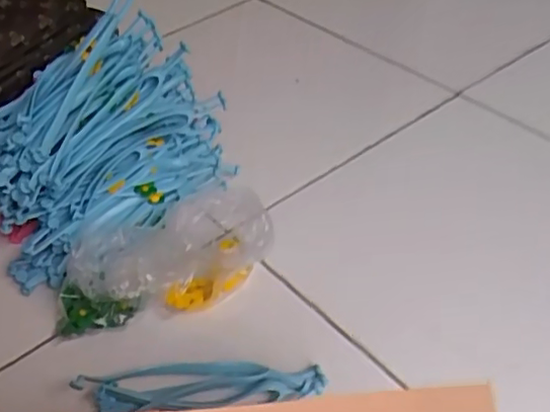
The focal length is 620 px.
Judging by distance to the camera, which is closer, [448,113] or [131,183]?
[131,183]

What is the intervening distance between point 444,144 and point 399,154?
0.177ft

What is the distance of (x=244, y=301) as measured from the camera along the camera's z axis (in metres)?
0.609

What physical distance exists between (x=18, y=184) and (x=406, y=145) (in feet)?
1.571

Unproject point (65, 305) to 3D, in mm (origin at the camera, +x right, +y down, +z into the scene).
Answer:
(-199, 94, 555)

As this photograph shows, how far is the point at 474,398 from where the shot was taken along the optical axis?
27.6 centimetres

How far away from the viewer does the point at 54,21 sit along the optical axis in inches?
27.63

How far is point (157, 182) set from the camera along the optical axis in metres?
0.625

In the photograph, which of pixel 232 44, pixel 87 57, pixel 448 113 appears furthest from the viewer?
pixel 232 44

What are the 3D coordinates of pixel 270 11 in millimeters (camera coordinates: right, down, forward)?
(-14, -314, 1030)

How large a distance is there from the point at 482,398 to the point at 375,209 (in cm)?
57.0

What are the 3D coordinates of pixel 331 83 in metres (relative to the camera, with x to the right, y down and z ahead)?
(0.083, -0.198, 1.048)

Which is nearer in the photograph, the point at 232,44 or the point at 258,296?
the point at 258,296

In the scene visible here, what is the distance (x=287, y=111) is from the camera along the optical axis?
1.161 meters

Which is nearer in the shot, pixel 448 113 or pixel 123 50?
pixel 123 50

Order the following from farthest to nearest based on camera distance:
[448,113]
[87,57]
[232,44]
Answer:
[232,44]
[448,113]
[87,57]

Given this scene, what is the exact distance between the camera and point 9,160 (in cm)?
55.5

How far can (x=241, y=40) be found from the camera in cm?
105.2

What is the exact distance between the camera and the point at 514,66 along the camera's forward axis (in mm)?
926

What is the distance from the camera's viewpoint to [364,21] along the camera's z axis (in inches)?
46.74

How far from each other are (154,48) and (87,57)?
68 millimetres

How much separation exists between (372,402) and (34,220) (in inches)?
16.64

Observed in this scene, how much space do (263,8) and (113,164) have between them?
1.712 ft
